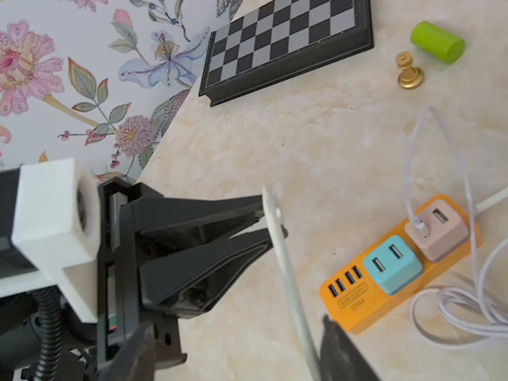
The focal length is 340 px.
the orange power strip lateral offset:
right 12 cm
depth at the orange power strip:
33 cm
